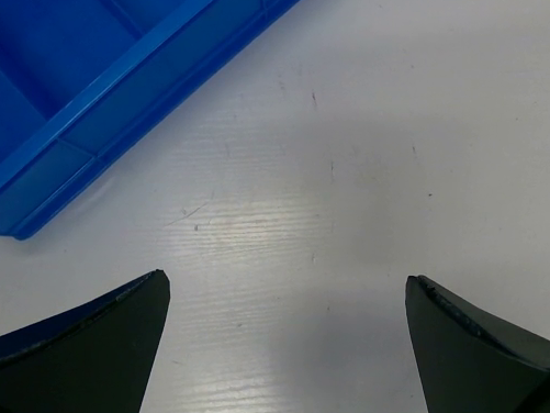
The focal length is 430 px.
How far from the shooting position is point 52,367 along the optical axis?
84 mm

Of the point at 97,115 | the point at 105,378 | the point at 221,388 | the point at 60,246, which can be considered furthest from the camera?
the point at 60,246

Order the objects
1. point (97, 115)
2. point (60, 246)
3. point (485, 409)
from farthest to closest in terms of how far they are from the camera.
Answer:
1. point (60, 246)
2. point (97, 115)
3. point (485, 409)

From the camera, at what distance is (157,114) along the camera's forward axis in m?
0.329

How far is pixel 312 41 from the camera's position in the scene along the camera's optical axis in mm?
339

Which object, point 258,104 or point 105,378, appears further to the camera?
point 258,104

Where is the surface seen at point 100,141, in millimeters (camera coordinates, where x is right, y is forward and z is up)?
(-120, 306, 45)

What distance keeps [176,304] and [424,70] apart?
10.20 inches

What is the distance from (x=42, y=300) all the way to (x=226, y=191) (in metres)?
0.159

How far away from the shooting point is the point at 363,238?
0.316 meters

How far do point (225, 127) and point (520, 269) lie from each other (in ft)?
0.808

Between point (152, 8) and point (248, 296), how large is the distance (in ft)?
0.765

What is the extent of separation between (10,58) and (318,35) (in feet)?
0.771

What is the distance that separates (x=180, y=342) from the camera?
1.032 ft

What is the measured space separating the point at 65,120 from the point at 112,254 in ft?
0.363

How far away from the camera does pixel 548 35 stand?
12.92 inches

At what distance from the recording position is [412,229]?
12.39 inches

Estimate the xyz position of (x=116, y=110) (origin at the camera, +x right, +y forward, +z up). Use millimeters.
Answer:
(-103, 290, 62)

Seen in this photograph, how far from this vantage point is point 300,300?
0.313 m

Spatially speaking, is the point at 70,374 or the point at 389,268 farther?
the point at 389,268

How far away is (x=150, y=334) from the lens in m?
0.135

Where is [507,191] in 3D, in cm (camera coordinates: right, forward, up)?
(17.6, 31.4, 1.1)

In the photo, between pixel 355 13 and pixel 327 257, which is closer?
pixel 327 257
